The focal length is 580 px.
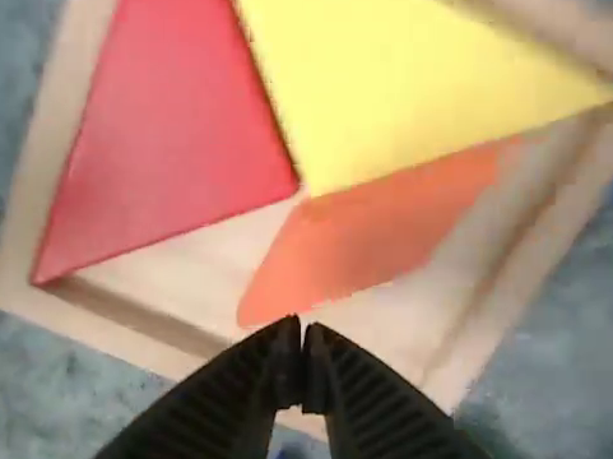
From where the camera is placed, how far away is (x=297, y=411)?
15.9 cm

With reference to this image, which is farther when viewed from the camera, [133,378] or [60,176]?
[133,378]

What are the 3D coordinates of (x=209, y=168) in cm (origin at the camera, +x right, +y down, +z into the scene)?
(-2.3, -1.4, 13.7)

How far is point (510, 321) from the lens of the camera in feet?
0.479

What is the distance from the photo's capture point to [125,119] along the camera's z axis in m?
0.135

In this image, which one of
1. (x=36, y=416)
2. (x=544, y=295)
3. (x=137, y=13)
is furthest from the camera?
(x=36, y=416)

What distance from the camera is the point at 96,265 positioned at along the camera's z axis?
154 millimetres

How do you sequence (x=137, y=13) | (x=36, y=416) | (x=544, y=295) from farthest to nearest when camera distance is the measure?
(x=36, y=416), (x=544, y=295), (x=137, y=13)

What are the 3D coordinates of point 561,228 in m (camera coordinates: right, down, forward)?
(0.061, 0.000, 0.137)

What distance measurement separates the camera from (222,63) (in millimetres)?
129

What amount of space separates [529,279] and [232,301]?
7.7 cm

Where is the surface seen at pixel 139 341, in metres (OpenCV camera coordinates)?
(-0.044, 0.029, 0.153)

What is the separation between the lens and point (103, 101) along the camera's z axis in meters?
0.134

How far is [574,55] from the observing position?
12.5cm

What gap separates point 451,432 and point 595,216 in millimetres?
81

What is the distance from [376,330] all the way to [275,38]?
79 millimetres

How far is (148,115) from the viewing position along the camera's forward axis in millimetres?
134

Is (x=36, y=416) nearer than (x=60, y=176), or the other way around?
(x=60, y=176)

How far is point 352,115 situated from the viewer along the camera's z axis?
0.434ft

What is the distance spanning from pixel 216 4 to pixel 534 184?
0.084 m

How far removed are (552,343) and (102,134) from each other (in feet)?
0.421

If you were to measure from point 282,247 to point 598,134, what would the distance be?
0.257 ft
